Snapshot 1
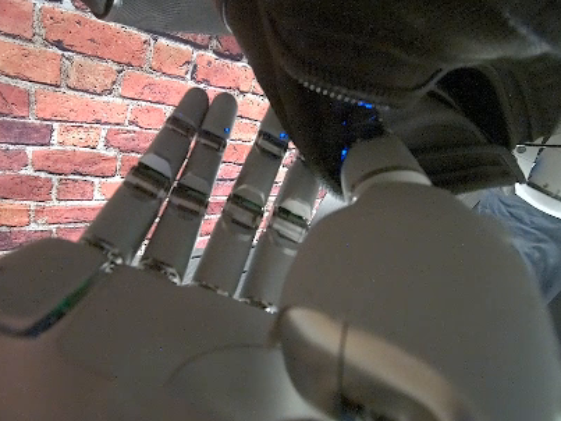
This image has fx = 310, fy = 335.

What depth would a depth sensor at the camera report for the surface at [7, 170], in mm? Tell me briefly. Somewhere near 597 mm.
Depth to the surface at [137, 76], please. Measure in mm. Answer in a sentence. Its depth is about 636 mm.
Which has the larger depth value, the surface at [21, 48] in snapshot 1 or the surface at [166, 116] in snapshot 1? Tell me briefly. Probably the surface at [166, 116] in snapshot 1.
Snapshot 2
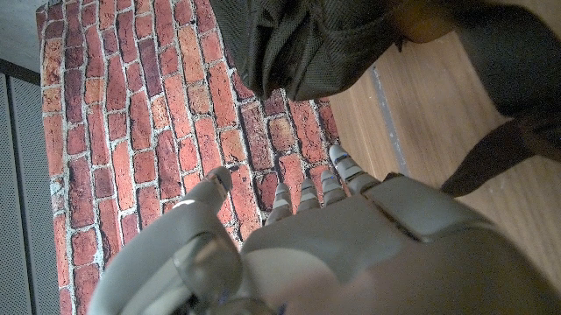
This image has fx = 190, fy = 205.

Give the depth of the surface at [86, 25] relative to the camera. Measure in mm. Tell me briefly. 692 mm or so.
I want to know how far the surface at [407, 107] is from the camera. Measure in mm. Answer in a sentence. I'd say 202 mm.
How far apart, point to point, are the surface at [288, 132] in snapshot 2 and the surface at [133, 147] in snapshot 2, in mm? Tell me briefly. 465 mm
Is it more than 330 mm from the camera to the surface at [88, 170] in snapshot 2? yes
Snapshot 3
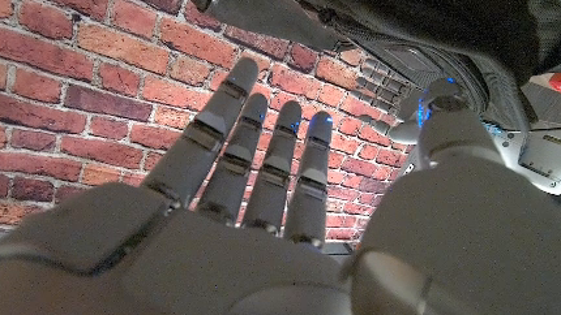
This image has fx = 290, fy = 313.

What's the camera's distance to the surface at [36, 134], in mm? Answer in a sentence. The surface at [36, 134] sits about 718 mm away.
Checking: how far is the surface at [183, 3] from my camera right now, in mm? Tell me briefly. 687 mm, roughly.
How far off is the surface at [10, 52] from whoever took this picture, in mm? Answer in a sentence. That's 628 mm.
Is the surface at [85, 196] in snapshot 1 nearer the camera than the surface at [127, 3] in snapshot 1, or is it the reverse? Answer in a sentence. The surface at [127, 3] in snapshot 1 is nearer the lens.
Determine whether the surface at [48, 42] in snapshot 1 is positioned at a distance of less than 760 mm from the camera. yes
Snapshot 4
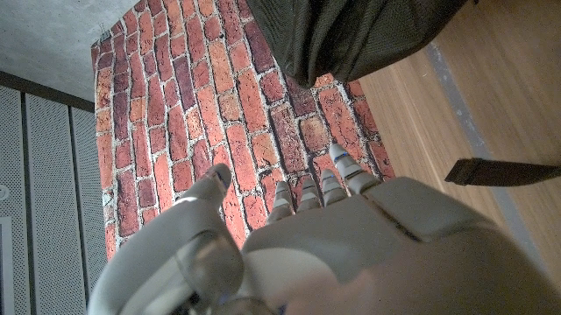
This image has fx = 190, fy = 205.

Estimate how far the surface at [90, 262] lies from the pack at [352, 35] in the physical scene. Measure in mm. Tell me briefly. Roughly 1549 mm in a straight line.
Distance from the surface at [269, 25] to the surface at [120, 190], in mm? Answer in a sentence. It's about 671 mm.
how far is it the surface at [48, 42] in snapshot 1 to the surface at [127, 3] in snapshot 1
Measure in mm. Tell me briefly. 382 mm or so.
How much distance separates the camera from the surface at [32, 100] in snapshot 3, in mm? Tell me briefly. Around 680 mm.
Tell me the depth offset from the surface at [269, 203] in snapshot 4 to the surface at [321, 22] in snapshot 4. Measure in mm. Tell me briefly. Around -332 mm, I think.
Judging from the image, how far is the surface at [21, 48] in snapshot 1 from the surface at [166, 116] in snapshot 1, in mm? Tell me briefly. Roughly 308 mm in a straight line.
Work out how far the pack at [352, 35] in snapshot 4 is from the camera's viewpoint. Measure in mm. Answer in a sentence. That's 156 mm.
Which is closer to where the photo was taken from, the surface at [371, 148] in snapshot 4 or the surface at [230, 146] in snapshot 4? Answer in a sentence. The surface at [371, 148] in snapshot 4 is closest.
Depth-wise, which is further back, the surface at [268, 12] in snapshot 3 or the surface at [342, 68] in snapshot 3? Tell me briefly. The surface at [342, 68] in snapshot 3.
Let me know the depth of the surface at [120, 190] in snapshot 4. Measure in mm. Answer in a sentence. I'd say 627 mm.
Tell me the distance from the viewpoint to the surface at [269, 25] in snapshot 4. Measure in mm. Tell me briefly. 234 mm, roughly.
